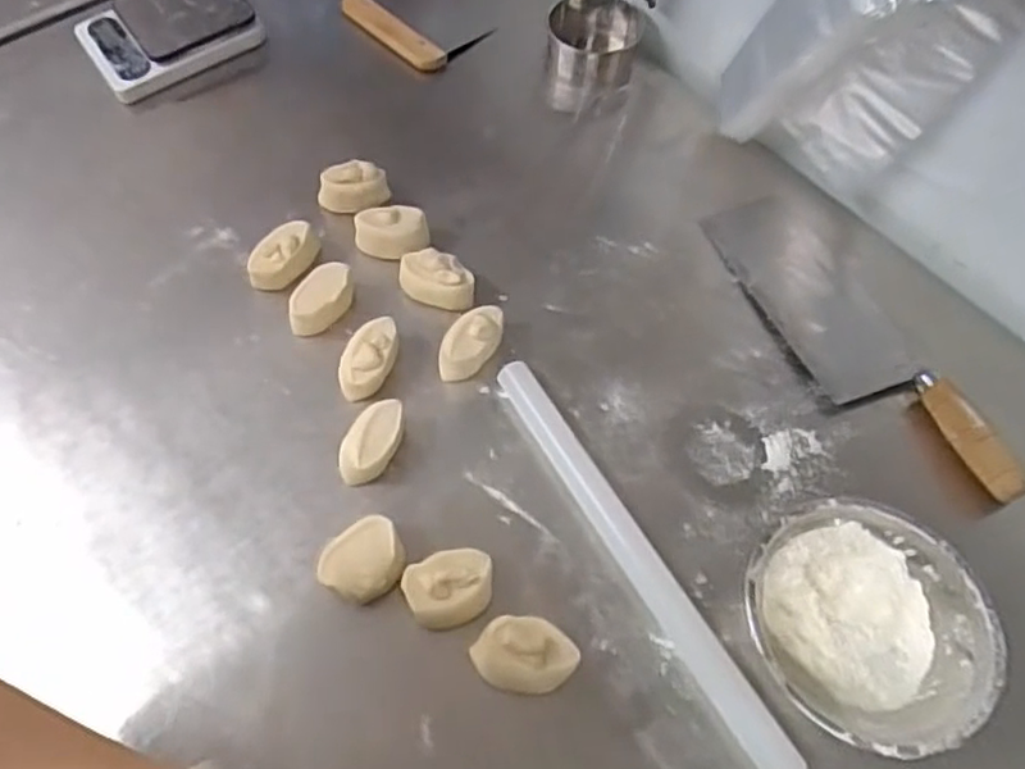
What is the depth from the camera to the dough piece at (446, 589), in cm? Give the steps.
Edges: (400, 588), (492, 588)
Real size across the view ~ 6.3 cm
Size in the image = 492 - 400 = 92 px
Focal length ~ 810 px
Depth = focal length * real size / size in the image = 810 * 6.3 / 92 = 55.5 cm
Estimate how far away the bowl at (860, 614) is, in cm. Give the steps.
Edges: (750, 628), (1003, 630)
Real size across the view ~ 16.7 cm
Size in the image = sqrt((1003 - 750)**2 + (630 - 628)**2) = 253 px
Depth = focal length * real size / size in the image = 810 * 16.7 / 253 = 53.5 cm
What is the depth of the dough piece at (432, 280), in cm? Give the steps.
Edges: (398, 280), (475, 280)
Real size across the view ~ 6.6 cm
Size in the image = 475 - 398 = 77 px
Depth = focal length * real size / size in the image = 810 * 6.6 / 77 = 69.4 cm
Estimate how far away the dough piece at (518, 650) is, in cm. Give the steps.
Edges: (469, 655), (581, 655)
Real size across the view ~ 7.3 cm
Size in the image = 581 - 469 = 112 px
Depth = focal length * real size / size in the image = 810 * 7.3 / 112 = 52.8 cm
